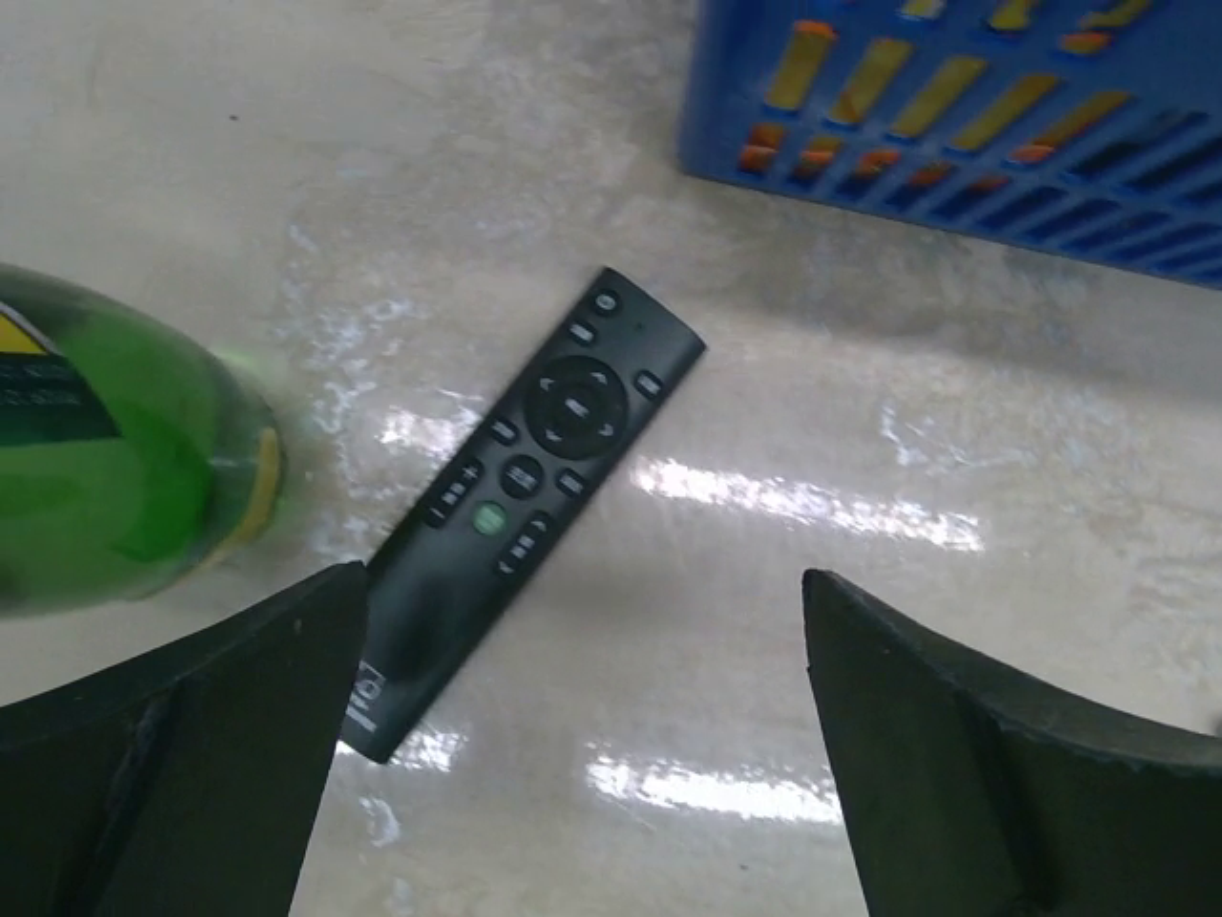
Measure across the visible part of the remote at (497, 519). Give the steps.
Physical size ≈ 3.7 cm
Endpoints: (439, 474), (545, 556)
Size in pixels = √((545 − 439)² + (556 − 474)²) = 134 px
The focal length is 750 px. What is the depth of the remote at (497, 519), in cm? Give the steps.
Depth = focal length × physical size / size in pixels = 750 × 3.7 / 134 = 20.7 cm
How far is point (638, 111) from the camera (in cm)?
23.4
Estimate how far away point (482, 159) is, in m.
0.228
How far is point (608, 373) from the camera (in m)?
0.213
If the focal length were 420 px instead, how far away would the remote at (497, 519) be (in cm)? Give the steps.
Depth = focal length × physical size / size in pixels = 420 × 3.7 / 134 = 11.6 cm
